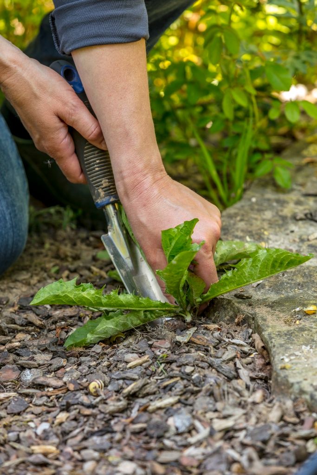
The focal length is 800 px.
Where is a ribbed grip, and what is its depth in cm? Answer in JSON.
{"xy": [88, 151], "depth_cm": 81.0}
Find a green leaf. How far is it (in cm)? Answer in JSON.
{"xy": [93, 297], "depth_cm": 74.3}
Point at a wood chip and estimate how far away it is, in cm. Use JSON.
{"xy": [163, 403], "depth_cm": 66.9}
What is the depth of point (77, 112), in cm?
78.8
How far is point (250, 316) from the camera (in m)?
0.752
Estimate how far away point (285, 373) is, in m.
0.669
